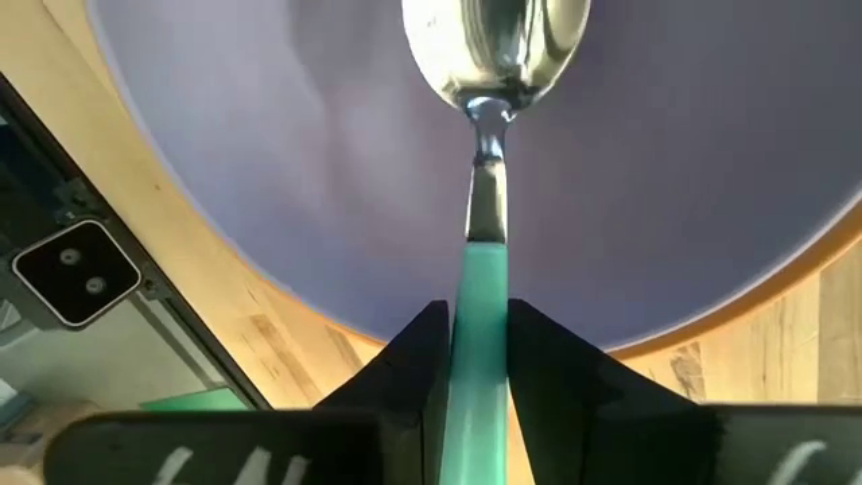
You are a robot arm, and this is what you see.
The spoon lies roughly 66 millimetres from the fingertips.
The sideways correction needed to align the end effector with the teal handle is 3 millimetres left.
